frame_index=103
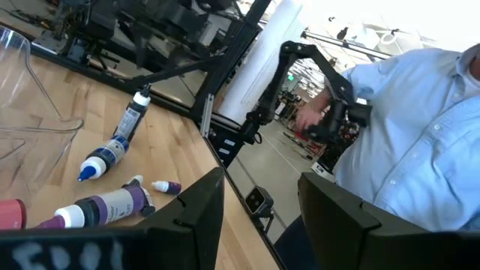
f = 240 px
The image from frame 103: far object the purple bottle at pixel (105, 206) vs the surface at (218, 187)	the purple bottle at pixel (105, 206)
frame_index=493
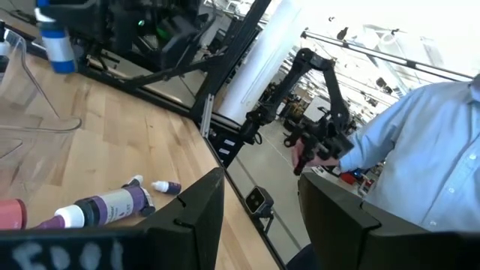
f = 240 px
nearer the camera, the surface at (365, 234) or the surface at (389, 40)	the surface at (365, 234)
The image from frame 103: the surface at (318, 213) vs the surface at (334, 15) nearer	the surface at (318, 213)
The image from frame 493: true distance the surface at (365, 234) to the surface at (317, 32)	4.489 metres
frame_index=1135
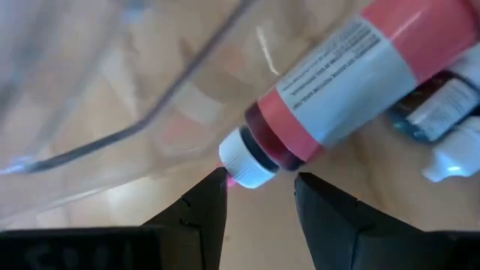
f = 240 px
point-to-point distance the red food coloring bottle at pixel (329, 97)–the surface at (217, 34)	0.093 metres
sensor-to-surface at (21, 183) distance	0.239 metres
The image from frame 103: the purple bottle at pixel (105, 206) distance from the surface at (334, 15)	4.304 metres
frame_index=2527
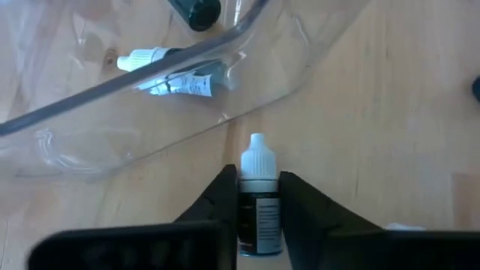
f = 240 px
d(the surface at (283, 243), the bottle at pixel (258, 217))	0.029 metres
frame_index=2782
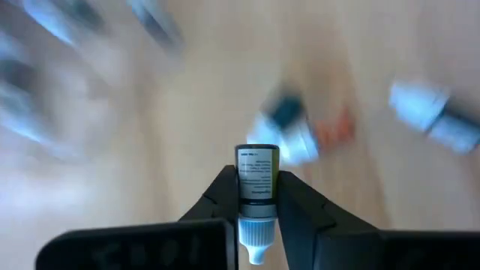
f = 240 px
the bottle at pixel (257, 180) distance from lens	0.088 metres
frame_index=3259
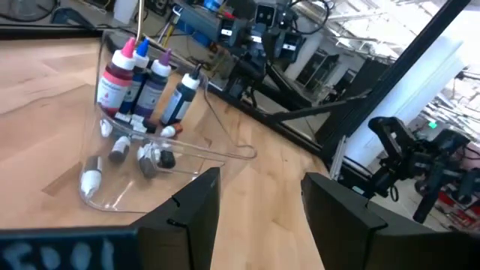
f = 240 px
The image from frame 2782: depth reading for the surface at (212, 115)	0.174 metres
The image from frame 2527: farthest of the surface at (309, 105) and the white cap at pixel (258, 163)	the surface at (309, 105)
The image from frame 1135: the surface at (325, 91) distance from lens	0.090 metres
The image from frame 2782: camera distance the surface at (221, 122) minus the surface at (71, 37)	-0.037 metres
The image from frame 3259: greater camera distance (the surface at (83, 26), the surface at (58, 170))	the surface at (83, 26)
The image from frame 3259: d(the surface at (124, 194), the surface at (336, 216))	0.249 metres
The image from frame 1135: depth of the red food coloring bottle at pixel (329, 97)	0.090 metres
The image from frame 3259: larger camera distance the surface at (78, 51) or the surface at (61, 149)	the surface at (78, 51)
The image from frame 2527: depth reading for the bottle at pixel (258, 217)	0.087 metres
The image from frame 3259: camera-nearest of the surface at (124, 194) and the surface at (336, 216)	the surface at (336, 216)
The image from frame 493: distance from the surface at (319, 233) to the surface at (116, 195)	0.276 metres
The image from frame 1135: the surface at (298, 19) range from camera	0.132 metres
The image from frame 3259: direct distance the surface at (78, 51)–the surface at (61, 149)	0.272 metres
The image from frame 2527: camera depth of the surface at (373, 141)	0.117 metres
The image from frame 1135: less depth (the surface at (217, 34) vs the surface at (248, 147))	the surface at (248, 147)
